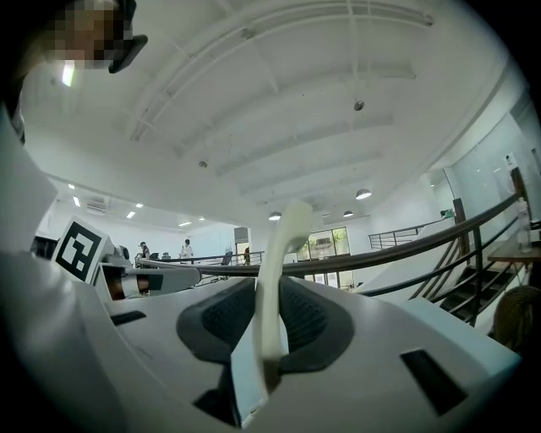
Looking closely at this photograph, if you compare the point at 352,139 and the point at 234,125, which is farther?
the point at 352,139

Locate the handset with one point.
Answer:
(276, 271)

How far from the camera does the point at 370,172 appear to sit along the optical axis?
14.019 feet

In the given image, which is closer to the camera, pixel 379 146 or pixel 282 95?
pixel 282 95

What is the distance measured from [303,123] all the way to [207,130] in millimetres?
2260

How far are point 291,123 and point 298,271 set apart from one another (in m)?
3.173

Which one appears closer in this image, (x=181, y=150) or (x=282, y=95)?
(x=282, y=95)

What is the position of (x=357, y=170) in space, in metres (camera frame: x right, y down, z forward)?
(3.330, -1.691, 4.226)

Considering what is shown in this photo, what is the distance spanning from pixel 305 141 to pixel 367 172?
3204mm

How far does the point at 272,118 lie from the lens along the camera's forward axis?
8.192 ft

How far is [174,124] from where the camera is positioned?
2.019 m

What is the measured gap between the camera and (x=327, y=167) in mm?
4180

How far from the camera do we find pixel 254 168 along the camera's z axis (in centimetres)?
417.1

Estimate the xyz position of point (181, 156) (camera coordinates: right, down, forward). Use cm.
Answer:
(-245.6, -160.4, 291.5)

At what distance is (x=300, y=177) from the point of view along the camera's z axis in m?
4.661

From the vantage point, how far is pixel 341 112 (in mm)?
2260

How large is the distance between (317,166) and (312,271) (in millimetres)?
4295

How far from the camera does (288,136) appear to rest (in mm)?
3049
